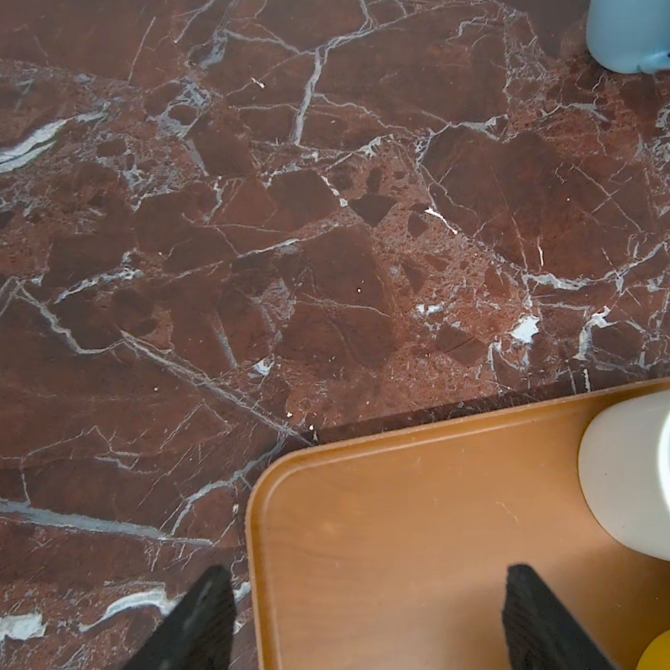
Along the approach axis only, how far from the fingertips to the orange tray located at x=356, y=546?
About 0.125 m
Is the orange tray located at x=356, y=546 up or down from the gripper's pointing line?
Down
